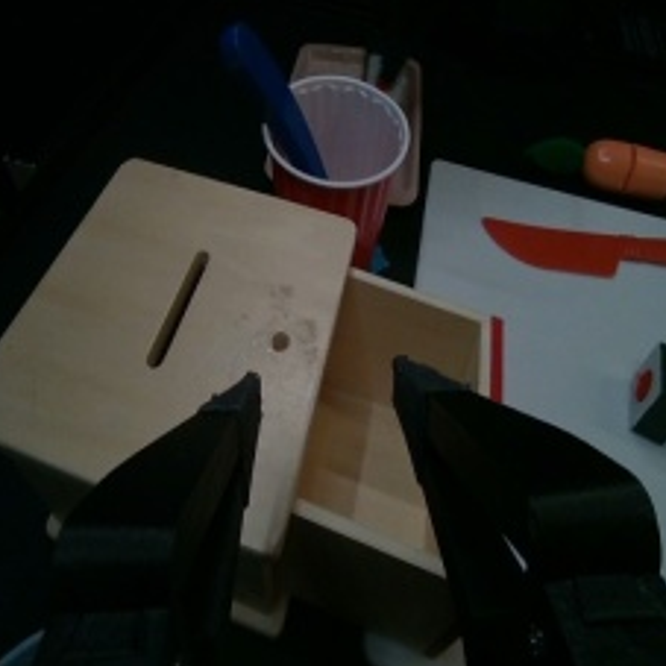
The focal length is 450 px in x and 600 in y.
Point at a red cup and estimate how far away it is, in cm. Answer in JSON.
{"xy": [362, 133], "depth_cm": 31.6}
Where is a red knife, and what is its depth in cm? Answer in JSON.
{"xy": [597, 253], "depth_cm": 36.8}
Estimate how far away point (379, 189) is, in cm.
26.5
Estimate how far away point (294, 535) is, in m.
0.186
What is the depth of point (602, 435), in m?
0.288
